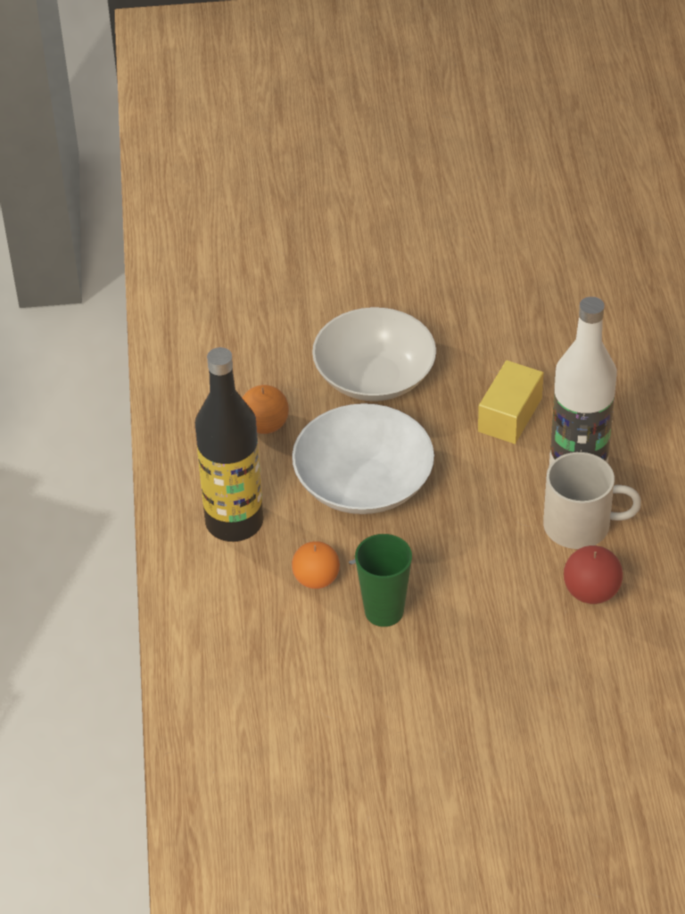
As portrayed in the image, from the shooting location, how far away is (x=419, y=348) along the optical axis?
10.034 feet

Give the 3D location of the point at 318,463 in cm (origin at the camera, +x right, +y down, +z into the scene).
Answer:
(-3.1, 0.9, 293.8)

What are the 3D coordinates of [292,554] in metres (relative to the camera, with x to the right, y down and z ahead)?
(-0.064, 0.125, 2.853)

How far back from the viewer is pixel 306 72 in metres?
3.504

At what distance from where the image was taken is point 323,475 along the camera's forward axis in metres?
2.932

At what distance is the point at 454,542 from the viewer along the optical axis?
2861 millimetres

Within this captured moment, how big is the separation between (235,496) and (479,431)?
375 mm

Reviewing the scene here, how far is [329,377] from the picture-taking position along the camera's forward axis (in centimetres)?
303.1

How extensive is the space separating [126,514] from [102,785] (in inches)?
22.39

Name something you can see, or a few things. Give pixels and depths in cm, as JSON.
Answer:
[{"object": "mug", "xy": [581, 500], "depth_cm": 289.8}]

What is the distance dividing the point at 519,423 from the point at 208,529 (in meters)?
0.436

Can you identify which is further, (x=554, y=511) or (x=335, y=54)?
(x=335, y=54)

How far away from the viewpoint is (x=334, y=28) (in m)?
3.578

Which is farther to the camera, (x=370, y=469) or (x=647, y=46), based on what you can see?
(x=647, y=46)

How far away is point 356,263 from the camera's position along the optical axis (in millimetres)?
3211

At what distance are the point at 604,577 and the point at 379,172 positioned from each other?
2.853 ft

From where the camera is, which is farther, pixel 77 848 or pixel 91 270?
pixel 91 270

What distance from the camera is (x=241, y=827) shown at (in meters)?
2.582
